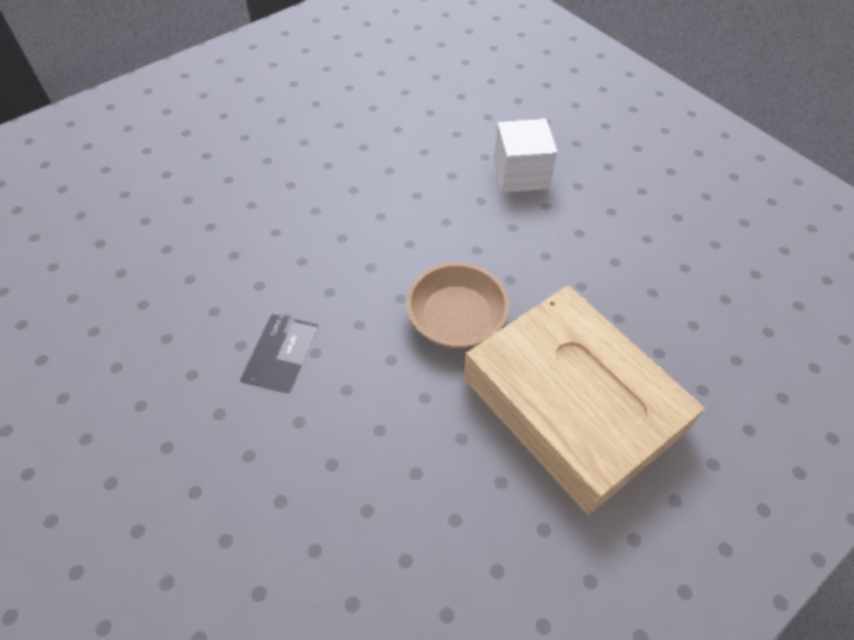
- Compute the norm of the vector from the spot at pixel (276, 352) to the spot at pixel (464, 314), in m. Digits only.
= 0.20
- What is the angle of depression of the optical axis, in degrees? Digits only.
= 56
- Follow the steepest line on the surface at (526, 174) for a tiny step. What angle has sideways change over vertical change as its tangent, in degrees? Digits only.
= 0
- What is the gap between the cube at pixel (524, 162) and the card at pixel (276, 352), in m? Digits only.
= 0.29
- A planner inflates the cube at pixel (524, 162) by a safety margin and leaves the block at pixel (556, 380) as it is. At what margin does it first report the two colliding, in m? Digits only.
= 0.18
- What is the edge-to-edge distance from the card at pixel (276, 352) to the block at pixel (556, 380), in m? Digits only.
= 0.16
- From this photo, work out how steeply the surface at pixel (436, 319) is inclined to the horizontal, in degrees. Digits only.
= 1
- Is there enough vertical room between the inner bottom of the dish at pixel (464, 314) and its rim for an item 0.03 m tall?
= No
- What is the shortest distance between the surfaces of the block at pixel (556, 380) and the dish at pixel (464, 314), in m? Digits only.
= 0.01
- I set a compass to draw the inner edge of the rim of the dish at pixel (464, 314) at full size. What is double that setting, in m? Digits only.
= 0.10
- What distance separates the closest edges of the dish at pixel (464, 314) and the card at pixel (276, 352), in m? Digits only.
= 0.10
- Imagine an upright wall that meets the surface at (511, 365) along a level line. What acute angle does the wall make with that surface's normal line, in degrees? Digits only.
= 0
